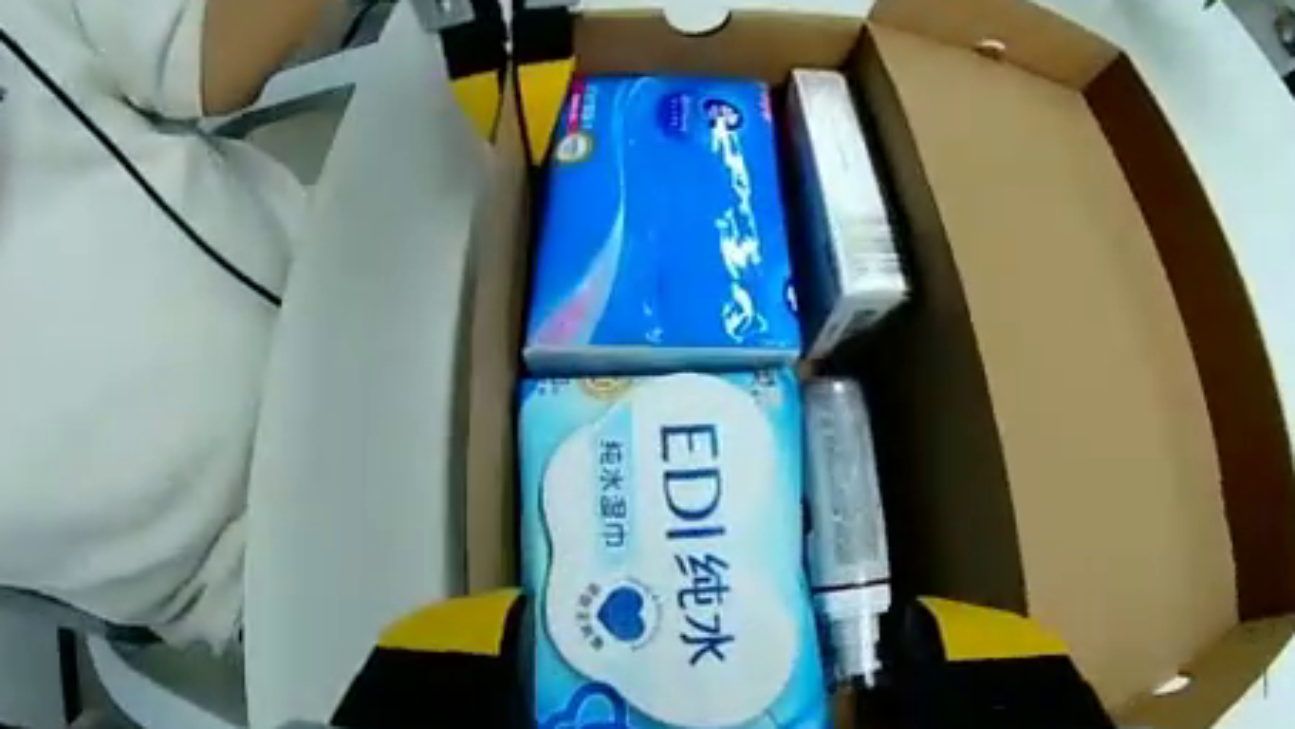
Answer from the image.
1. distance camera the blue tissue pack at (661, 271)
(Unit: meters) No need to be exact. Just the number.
0.21
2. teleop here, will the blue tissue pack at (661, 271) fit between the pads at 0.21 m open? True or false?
true
